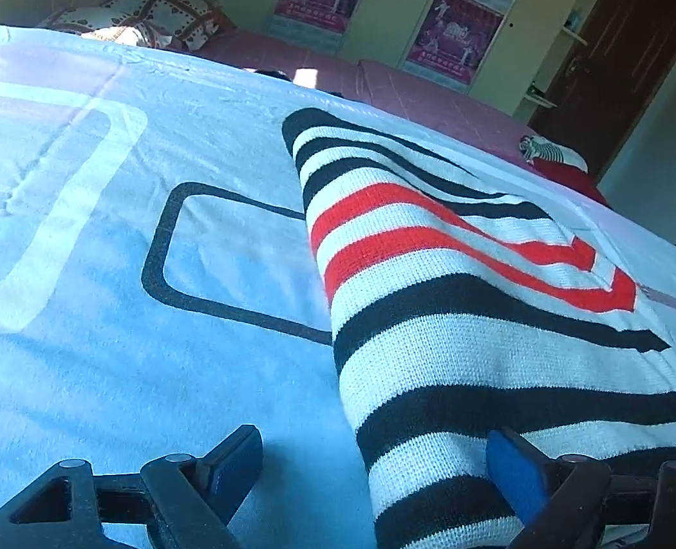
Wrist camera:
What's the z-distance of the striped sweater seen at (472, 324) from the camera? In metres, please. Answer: 0.168m
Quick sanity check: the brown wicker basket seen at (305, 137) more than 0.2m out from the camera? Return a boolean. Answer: Brown wicker basket not found
